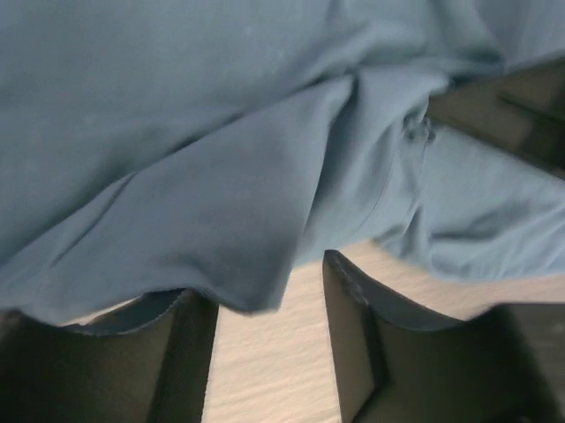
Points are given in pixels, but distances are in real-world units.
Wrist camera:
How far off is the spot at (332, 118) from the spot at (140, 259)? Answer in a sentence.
Between the spot at (140, 259) and the spot at (332, 118), the distance is 11.5 centimeters.
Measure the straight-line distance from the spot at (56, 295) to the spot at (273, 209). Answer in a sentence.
Measured point to point, the spot at (56, 295) and the spot at (273, 209) are 9.8 centimeters apart.
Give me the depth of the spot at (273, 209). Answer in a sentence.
The camera sees the spot at (273, 209) at a depth of 16.1 centimeters.
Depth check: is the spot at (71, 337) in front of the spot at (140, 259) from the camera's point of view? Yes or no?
Yes.
